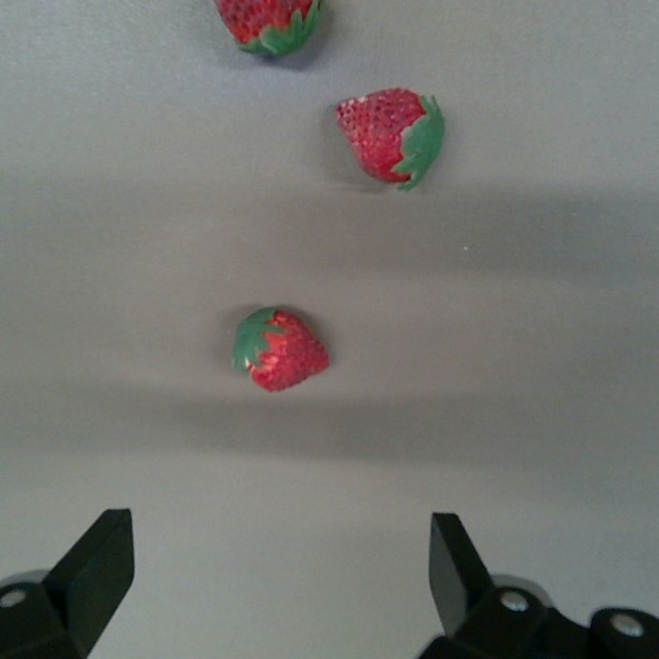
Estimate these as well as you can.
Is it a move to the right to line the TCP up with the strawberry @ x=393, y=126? yes
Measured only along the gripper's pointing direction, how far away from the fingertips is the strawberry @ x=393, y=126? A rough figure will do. It's 2 centimeters.
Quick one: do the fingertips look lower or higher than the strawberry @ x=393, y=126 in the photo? In the photo, the fingertips appear lower than the strawberry @ x=393, y=126.
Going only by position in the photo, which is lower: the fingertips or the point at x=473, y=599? The point at x=473, y=599 is lower in the photo.
